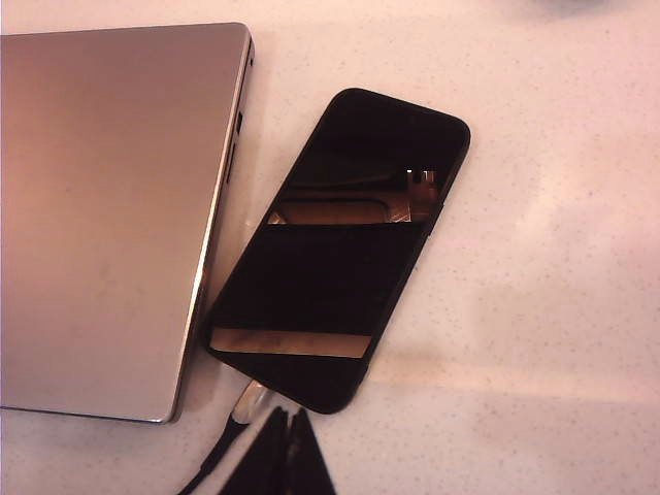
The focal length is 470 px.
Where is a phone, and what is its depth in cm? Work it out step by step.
Pixel: (340, 248)
Opposite edges: (265, 387), (407, 102)
Size in the image = √((407 - 265)² + (387 - 102)²) = 318 px
True size ≈ 16.7 cm
Distance from the camera = focal length · true size / size in the image = 470 · 16.7 / 318 = 24.7 cm
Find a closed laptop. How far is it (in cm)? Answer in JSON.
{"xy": [103, 205], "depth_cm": 24.6}
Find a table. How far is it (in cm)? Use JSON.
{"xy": [556, 310], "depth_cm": 21.6}
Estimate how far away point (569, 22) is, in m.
0.277
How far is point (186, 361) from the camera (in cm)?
21.1
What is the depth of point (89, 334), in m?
0.219
